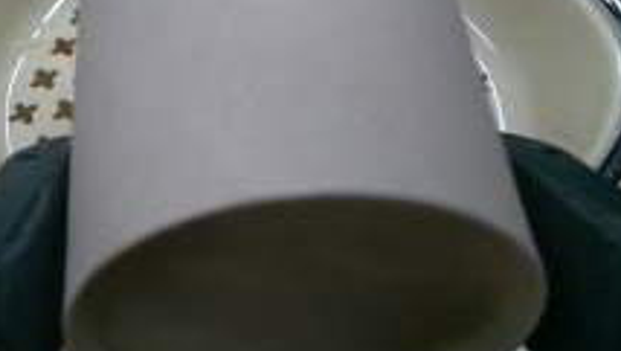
The point at (x=613, y=1) is how far from the camera? It's roughly 13.9cm from the lens.
How far from the point at (x=494, y=44) is the point at (x=602, y=91)? Around 3.3cm.
i need the depth for the point at (x=33, y=102) Close to 14.8cm.
What's the distance from my viewpoint to the point at (x=494, y=44)? I'd estimate 16.0cm.
